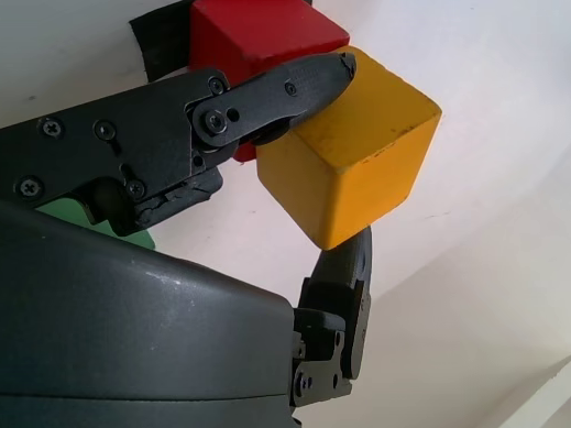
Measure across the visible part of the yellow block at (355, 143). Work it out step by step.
Actual size ~ 6.0 cm
Edges: (294, 218), (406, 83)
Apparent size = sqrt((406 - 294)**2 + (218 - 83)**2) = 175 px
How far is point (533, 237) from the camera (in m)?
1.009
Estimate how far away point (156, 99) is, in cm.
8.8
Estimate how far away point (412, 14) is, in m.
0.256
